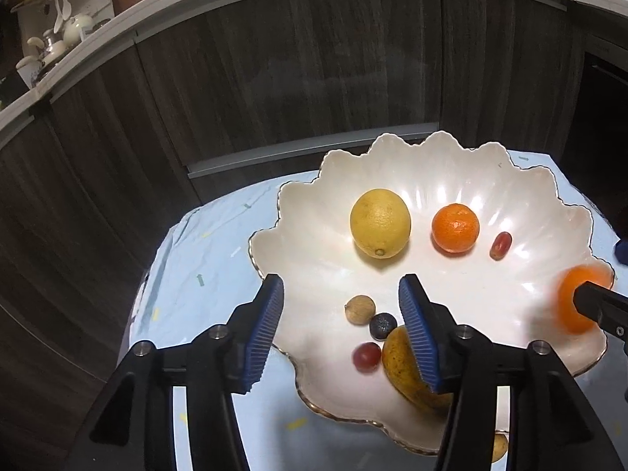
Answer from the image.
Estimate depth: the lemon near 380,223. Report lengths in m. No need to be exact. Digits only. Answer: 0.21
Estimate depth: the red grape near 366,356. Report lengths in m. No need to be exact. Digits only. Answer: 0.16
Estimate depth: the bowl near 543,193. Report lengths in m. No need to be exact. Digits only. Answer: 0.21
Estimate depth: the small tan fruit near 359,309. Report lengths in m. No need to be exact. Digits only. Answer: 0.19
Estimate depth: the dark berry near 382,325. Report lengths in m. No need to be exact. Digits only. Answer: 0.19
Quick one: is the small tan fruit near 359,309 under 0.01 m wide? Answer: no
